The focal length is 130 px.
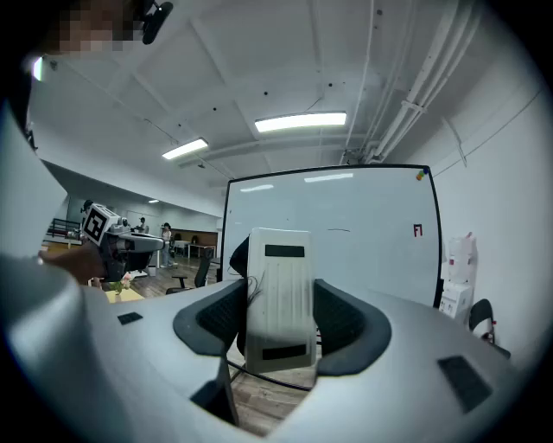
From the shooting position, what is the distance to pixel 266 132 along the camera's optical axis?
279.2 centimetres

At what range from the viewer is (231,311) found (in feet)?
0.23

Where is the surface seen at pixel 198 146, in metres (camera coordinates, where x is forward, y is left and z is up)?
(2.047, 1.475, 1.306)

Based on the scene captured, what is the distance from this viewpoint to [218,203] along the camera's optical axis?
19.004 ft

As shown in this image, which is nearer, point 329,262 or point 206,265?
point 329,262

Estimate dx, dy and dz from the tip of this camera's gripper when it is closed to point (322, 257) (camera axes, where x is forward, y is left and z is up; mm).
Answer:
(470, -218, -136)

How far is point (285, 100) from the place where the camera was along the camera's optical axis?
198.0 cm

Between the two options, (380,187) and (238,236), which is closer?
(380,187)

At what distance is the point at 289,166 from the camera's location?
396.3cm

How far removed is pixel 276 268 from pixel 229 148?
389.0cm

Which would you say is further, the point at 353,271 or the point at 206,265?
the point at 206,265

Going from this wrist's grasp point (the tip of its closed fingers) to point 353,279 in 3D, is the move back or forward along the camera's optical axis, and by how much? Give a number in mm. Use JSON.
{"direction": "forward", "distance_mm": 403}

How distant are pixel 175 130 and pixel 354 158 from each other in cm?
449.4

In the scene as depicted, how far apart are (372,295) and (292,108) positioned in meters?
3.00

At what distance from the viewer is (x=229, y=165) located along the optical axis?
400.7 centimetres

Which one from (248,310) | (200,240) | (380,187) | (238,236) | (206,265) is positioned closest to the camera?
(248,310)

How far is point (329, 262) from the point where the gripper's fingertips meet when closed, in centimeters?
54.1

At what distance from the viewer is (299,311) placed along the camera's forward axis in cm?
8.6

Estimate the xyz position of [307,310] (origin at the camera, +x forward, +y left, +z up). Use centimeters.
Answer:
(8.6, -2.3, -7.1)

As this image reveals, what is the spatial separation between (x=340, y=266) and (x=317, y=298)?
0.55m

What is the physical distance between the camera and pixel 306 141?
2.89 m

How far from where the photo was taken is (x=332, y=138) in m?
2.61

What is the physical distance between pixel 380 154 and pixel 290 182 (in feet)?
7.91

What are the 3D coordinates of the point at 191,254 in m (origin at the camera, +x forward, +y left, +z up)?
(5.643, 4.249, -1.877)

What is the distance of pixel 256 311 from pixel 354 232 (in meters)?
0.59

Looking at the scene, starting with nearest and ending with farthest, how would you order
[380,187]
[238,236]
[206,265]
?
[380,187]
[238,236]
[206,265]

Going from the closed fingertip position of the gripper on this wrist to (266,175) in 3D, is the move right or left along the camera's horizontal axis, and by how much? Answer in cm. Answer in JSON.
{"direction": "left", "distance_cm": 5.9}
